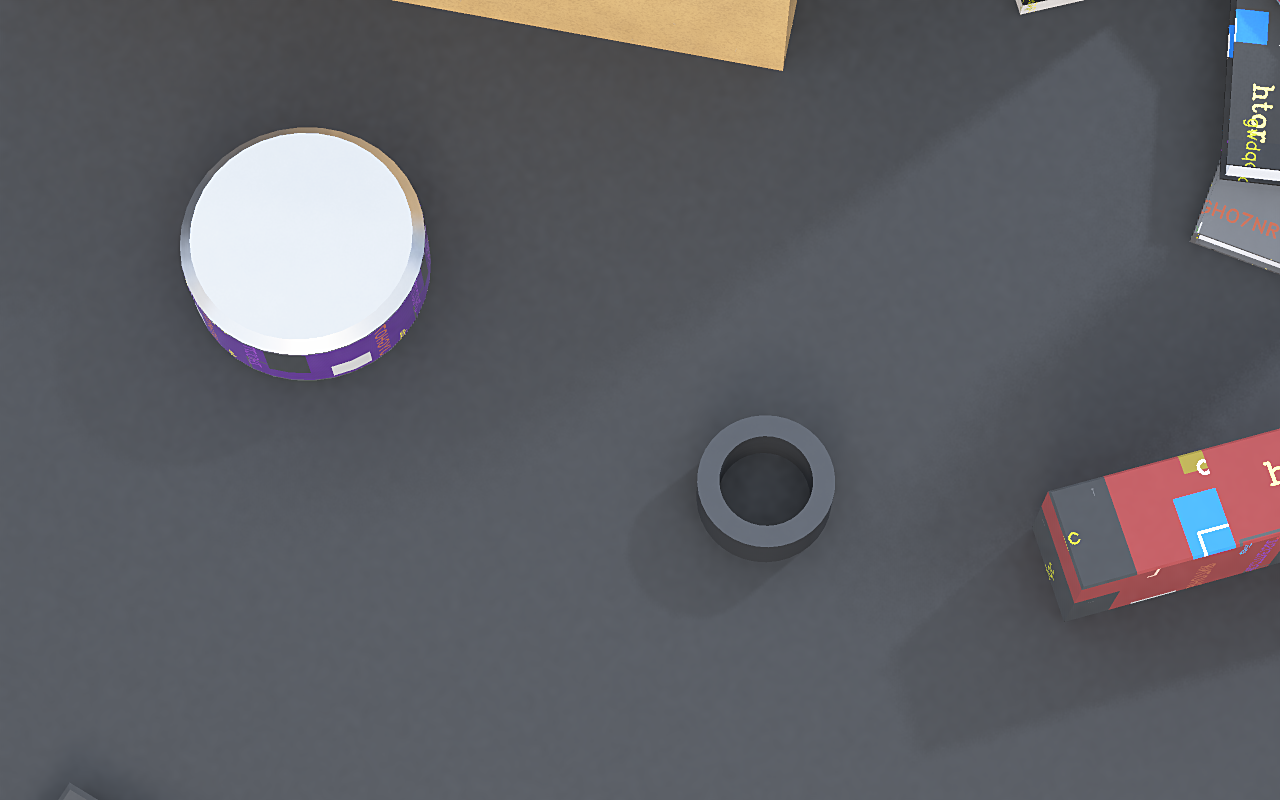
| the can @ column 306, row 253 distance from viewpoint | 97.0cm. |
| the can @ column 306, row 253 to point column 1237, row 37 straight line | 34.0cm. |
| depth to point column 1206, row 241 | 100.6cm. |
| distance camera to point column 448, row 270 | 100.5cm. |
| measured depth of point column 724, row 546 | 96.8cm. |
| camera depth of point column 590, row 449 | 98.3cm. |
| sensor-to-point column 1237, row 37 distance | 100.7cm. |
